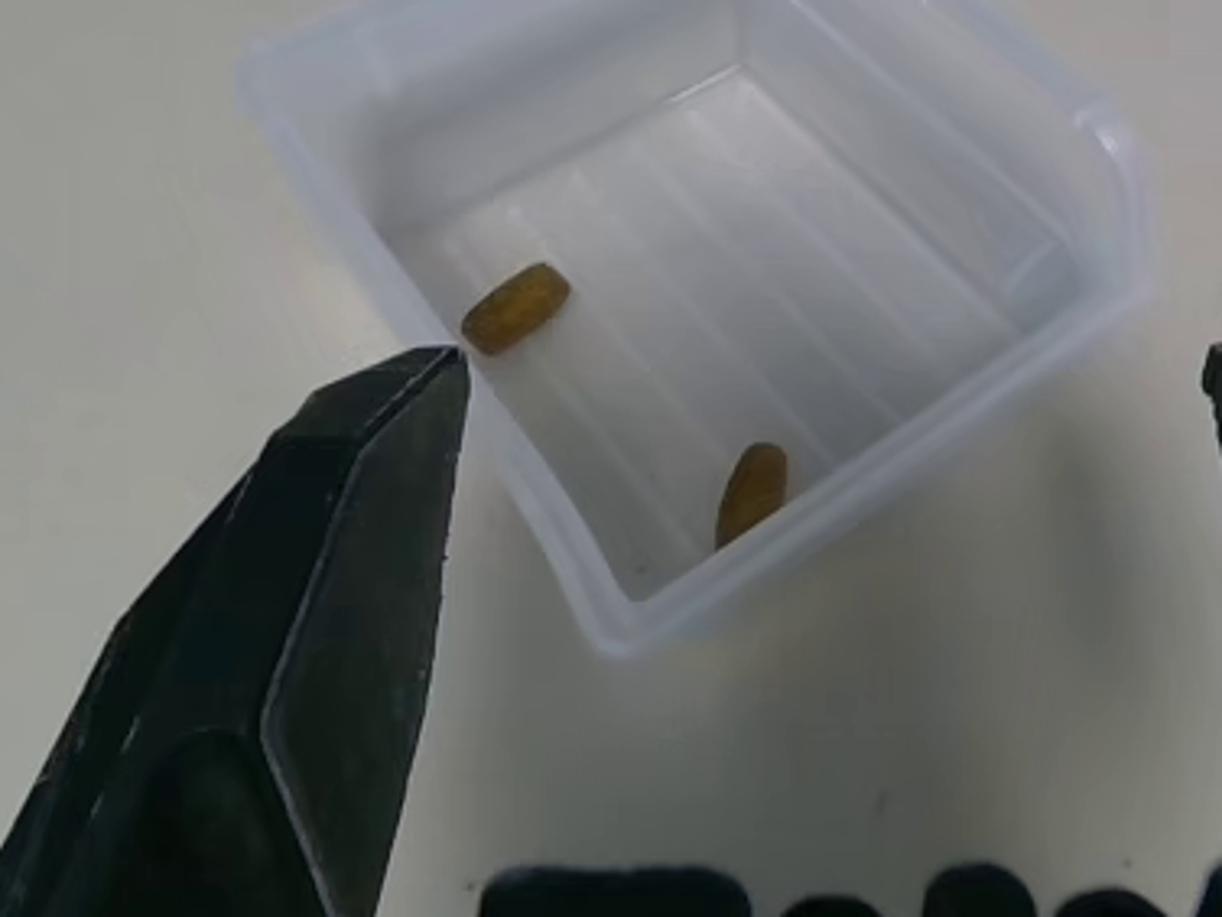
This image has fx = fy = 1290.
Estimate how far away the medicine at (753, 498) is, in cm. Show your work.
True size: about 1.4 cm
Endpoints: (742, 534), (773, 442)
Size in pixels = sqrt((773 - 742)^2 + (534 - 442)^2) = 97 px
Distance = focal length * true size / size in pixels = 1290 * 1.4 / 97 = 18.6 cm
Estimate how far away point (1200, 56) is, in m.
0.23
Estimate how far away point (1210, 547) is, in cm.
17.4
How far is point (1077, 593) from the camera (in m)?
0.17
